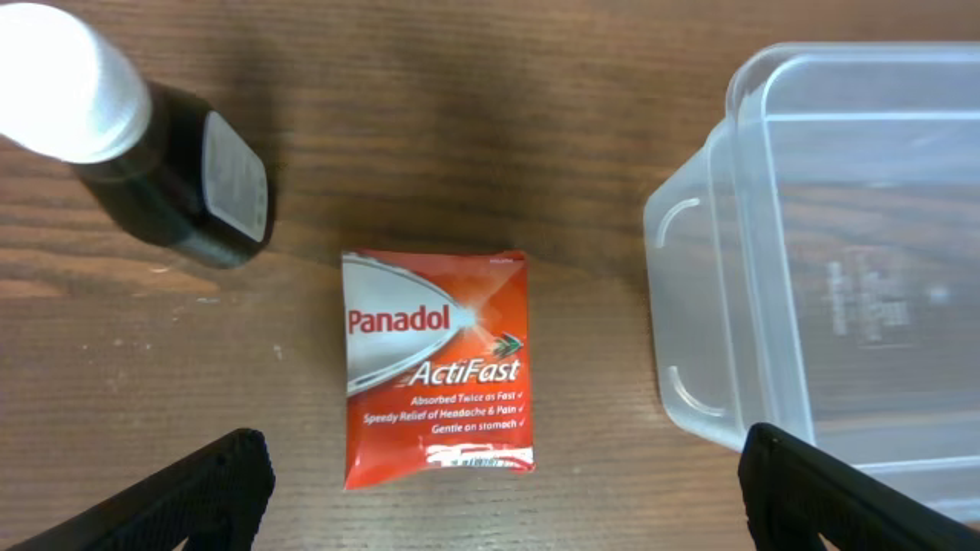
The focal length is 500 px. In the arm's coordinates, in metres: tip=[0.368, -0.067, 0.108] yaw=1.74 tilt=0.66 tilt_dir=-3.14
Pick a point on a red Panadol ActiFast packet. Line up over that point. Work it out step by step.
Red Panadol ActiFast packet: at (440, 365)
Where the gripper would land: (460, 416)
Offset right in the picture ≈ -0.008 m
Offset up in the picture ≈ 0.018 m
Picture right, in the arm's axes = (cos(yaw), sin(yaw)) = (cos(1.74), sin(1.74)) = (-0.168, 0.986)
Picture up, in the arm's axes = (-sin(yaw), cos(yaw)) = (-0.986, -0.168)
Move = offset right × picture right + offset up × picture up = -0.008 × (-0.168, 0.986) + 0.018 × (-0.986, -0.168) = (-0.016, -0.011) m
Goal = tip + move = (0.368, -0.067) + (-0.016, -0.011) = (0.352, -0.078) m
Distance to move = √((-0.016)² + (-0.011)²) = 0.019 m
Lined up already (within 0.02 m)? 0.019 < 0.02, so yes
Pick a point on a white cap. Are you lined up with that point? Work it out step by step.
White cap: at (69, 84)
Where the gripper would land: (460, 416)
Offset right in the picture ≈ -0.091 m
Offset up in the picture ≈ 0.074 m
Picture right, in the arm's axes = (cos(yaw), sin(yaw)) = (cos(1.74), sin(1.74)) = (-0.168, 0.986)
Picture up, in the arm's axes = (-sin(yaw), cos(yaw)) = (-0.986, -0.168)
Move = offset right × picture right + offset up × picture up = -0.091 × (-0.168, 0.986) + 0.074 × (-0.986, -0.168) = (-0.058, -0.102) m
Goal = tip + move = (0.368, -0.067) + (-0.058, -0.102) = (0.310, -0.169) m
Distance to move = √((-0.058)² + (-0.102)²) = 0.117 m
Lined up (within 0.02 m)? 0.117 ≥ 0.02, so no
